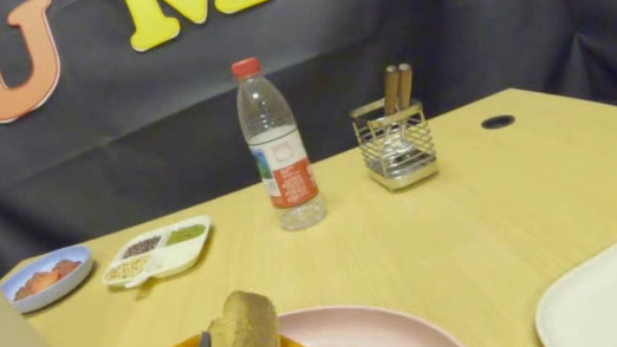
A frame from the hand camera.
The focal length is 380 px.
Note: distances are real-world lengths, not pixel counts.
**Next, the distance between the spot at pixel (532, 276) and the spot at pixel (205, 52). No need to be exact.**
76cm

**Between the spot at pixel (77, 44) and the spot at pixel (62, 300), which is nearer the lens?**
The spot at pixel (62, 300)

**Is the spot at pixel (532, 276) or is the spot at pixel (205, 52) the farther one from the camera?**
The spot at pixel (205, 52)

